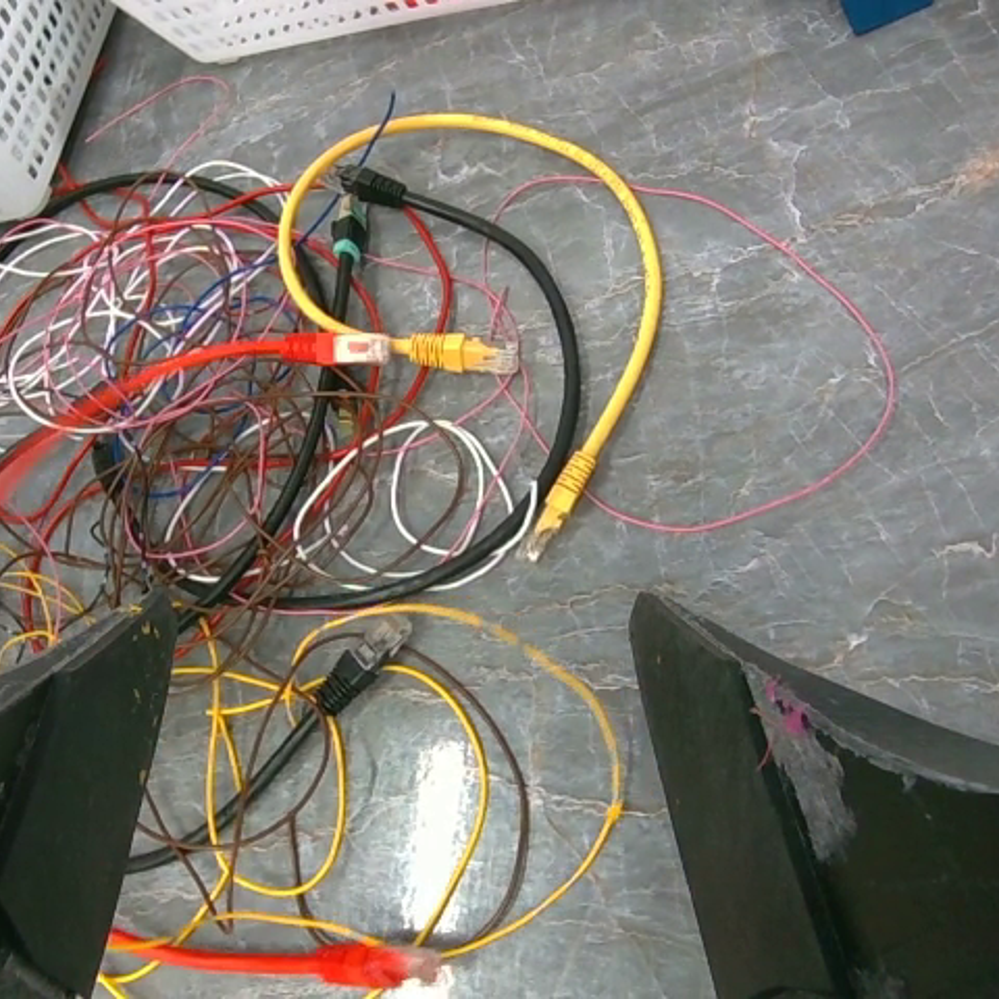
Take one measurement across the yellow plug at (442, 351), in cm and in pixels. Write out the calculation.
True size: about 5.1 cm
Opposite edges: (391, 349), (516, 355)
Size in the image = sqrt((516 - 391)^2 + (355 - 349)^2) = 125 px
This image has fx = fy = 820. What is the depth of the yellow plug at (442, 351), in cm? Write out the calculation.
Distance = focal length * true size / size in the image = 820 * 5.1 / 125 = 33.5 cm
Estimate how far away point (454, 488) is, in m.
0.317
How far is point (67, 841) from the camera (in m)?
0.103
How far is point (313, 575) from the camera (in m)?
0.322
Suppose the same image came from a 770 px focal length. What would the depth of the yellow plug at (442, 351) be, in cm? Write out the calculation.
Distance = focal length * true size / size in the image = 770 * 5.1 / 125 = 31.4 cm
